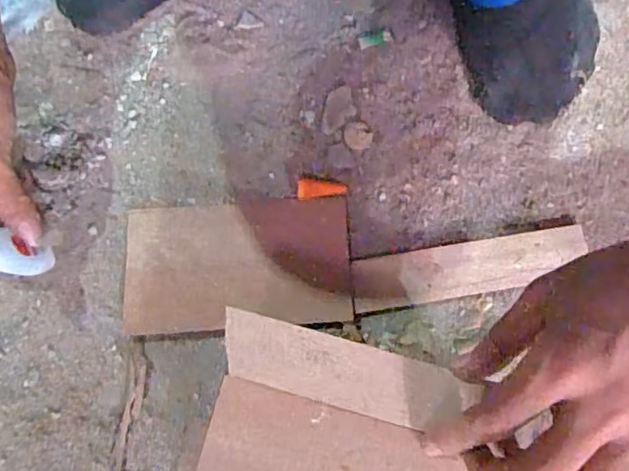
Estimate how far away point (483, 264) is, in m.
0.382
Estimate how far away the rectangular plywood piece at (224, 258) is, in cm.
39.0
